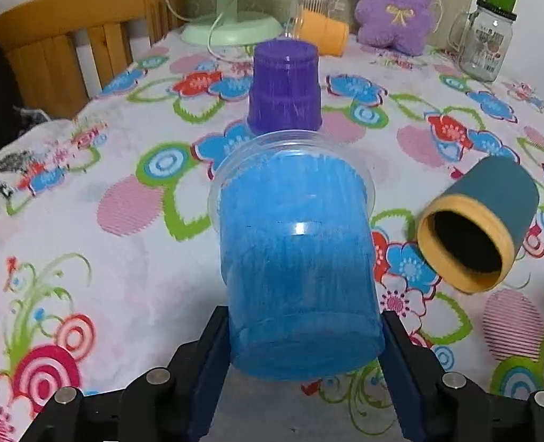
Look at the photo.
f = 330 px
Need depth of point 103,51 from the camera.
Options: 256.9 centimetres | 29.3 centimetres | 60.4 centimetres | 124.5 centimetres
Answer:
60.4 centimetres
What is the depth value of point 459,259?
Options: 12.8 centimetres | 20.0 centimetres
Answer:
20.0 centimetres
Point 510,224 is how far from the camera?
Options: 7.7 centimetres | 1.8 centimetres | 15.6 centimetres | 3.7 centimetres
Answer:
15.6 centimetres
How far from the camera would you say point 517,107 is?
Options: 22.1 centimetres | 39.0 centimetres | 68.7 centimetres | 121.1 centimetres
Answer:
39.0 centimetres
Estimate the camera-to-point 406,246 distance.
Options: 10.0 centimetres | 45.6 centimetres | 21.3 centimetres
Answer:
21.3 centimetres
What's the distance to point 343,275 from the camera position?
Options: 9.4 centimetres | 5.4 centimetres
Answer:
9.4 centimetres
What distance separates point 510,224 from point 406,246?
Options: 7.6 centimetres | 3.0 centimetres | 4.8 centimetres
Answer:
7.6 centimetres
